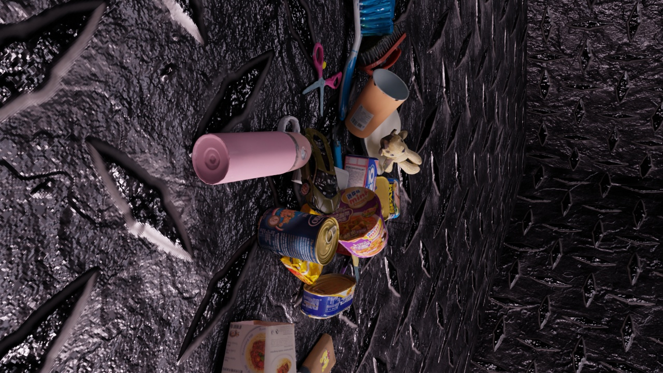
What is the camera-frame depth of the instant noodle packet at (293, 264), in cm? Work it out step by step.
Opposite edges: (320, 213), (294, 275)
Real size across the line of sight: about 12.1 cm
Size in the image = sqrt((320 - 294)^2 + (275 - 213)^2) = 67 px
Focal length: about 480 px
Distance from the camera = focal length * real size / size in the image = 480 * 12.1 / 67 = 86.7 cm
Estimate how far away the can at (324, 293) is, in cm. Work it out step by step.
Opposite edges: (302, 296), (353, 296)
Real size across the line of sight: about 10.0 cm
Size in the image = 353 - 302 = 51 px
Distance from the camera = focal length * real size / size in the image = 480 * 10.0 / 51 = 94.1 cm
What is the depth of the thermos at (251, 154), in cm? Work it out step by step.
Opposite edges: (192, 167), (309, 141)
Real size across the line of sight: about 17.0 cm
Size in the image = sqrt((309 - 192)^2 + (167 - 141)^2) = 120 px
Distance from the camera = focal length * real size / size in the image = 480 * 17.0 / 120 = 68.0 cm
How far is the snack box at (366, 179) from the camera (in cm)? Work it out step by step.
Opposite edges: (355, 155), (348, 255)
Real size across the line of sight: about 20.9 cm
Size in the image = sqrt((355 - 348)^2 + (255 - 155)^2) = 100 px
Distance from the camera = focal length * real size / size in the image = 480 * 20.9 / 100 = 100.3 cm
